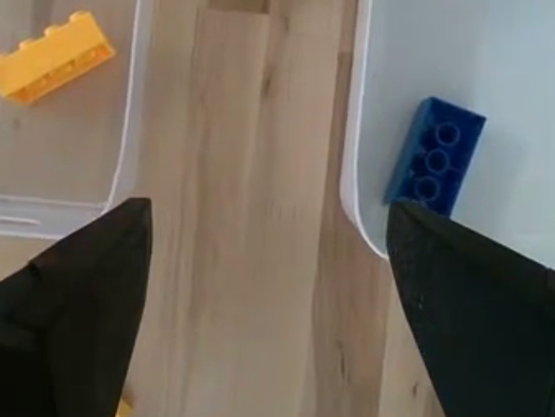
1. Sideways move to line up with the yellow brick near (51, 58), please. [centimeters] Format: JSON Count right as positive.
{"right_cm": -11.0}
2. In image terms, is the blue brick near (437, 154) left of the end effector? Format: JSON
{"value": false}
